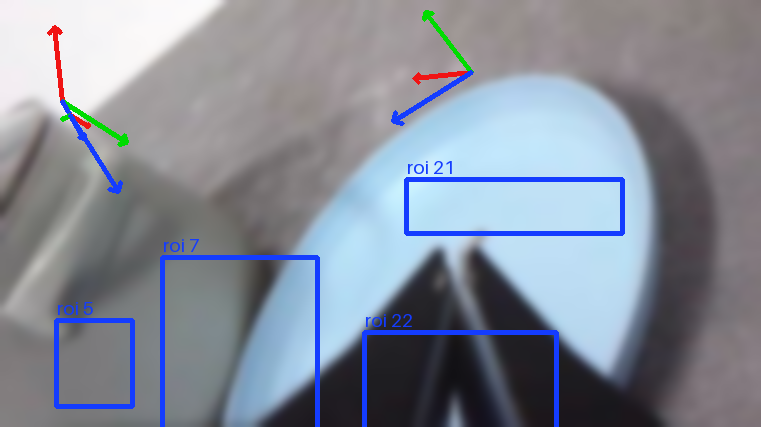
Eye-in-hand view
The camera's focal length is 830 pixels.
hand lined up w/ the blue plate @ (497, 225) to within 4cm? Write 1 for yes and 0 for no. 0
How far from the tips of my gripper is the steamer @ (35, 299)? 21.9cm.
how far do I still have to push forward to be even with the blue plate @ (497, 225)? 17.3cm.
